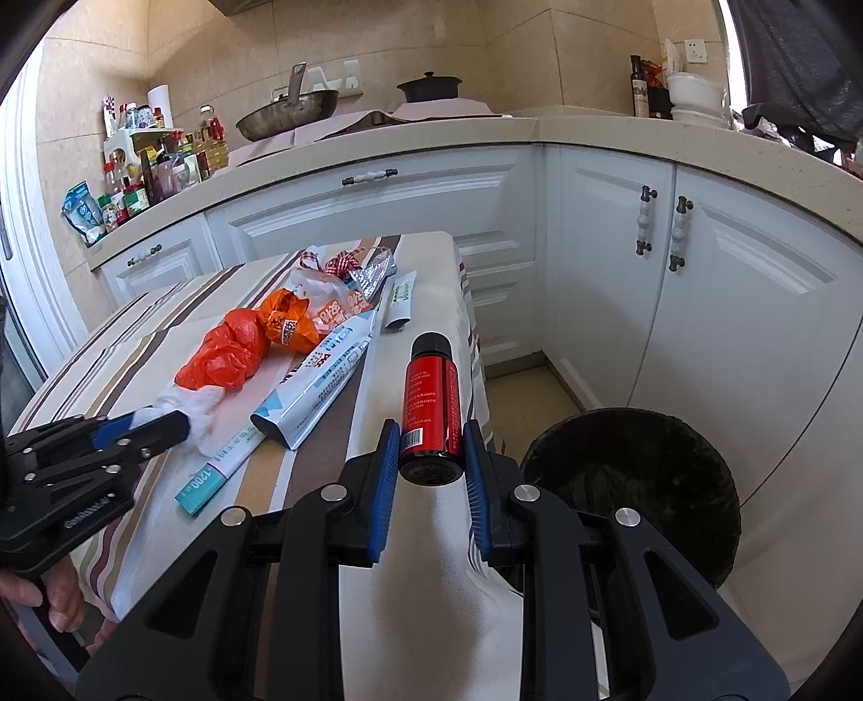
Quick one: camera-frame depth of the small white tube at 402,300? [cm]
27

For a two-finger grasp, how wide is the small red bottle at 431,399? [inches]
1

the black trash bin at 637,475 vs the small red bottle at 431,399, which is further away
black trash bin

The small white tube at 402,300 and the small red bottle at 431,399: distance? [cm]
16

